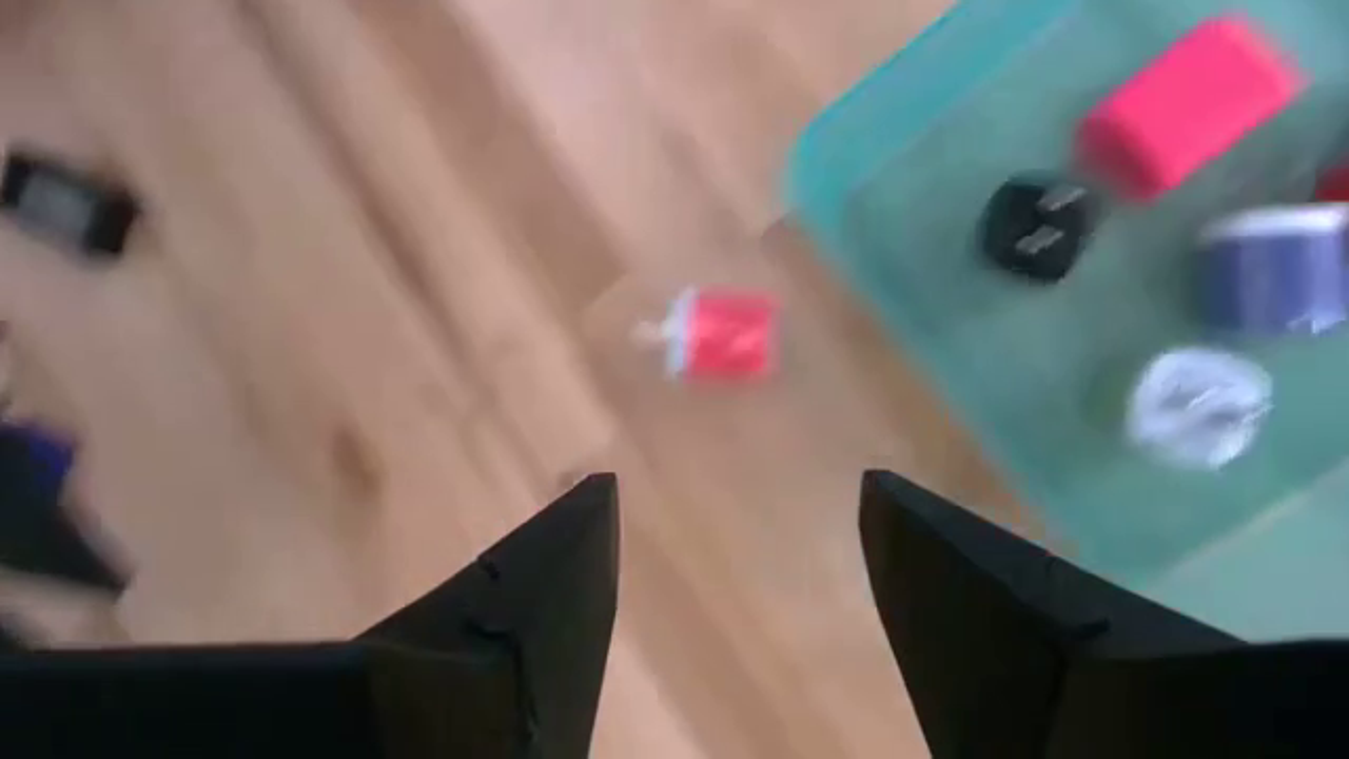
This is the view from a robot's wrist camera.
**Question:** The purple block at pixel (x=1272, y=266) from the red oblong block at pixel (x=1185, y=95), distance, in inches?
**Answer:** Roughly 2.1 inches in a straight line.

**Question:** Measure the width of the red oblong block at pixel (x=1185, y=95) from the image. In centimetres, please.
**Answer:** Just about 3.2 centimetres.

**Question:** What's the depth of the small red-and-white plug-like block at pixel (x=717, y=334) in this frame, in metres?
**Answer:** I'd say 0.224 metres.

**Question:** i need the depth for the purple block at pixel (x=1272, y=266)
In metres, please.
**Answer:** It's roughly 0.188 metres from the lens.

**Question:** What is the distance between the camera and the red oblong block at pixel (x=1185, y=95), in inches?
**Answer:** It's 7.3 inches away.

